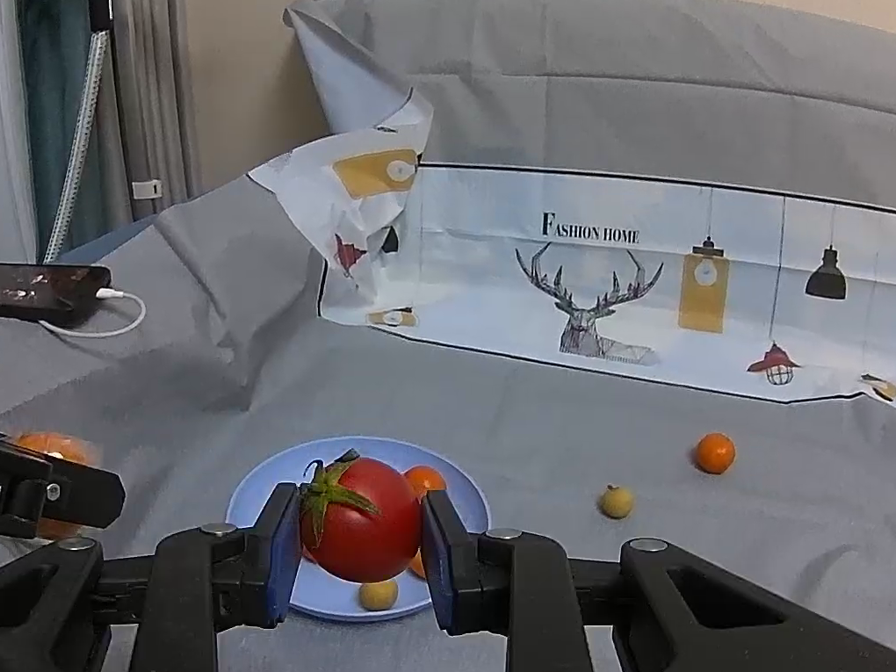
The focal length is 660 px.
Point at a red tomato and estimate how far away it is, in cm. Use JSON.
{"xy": [361, 518], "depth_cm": 12.4}
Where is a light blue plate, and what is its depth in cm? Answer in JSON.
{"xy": [317, 594], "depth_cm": 43.3}
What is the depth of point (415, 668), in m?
0.38
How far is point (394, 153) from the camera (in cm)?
81.7
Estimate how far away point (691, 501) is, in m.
0.50
